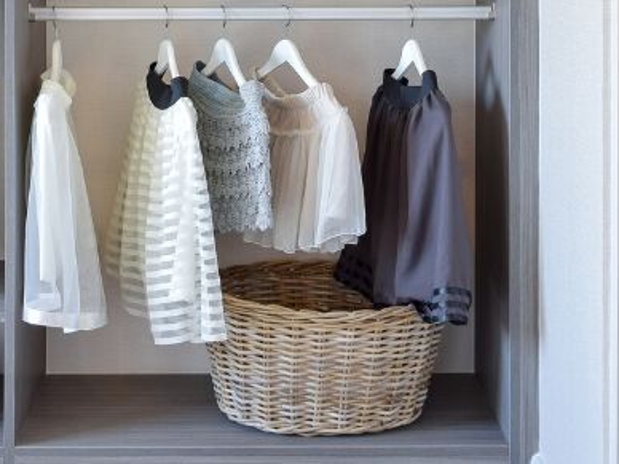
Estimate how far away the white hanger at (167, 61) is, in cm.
246.0
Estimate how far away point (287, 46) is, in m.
2.426
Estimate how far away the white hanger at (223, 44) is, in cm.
246.9
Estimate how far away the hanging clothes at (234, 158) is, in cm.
237.5
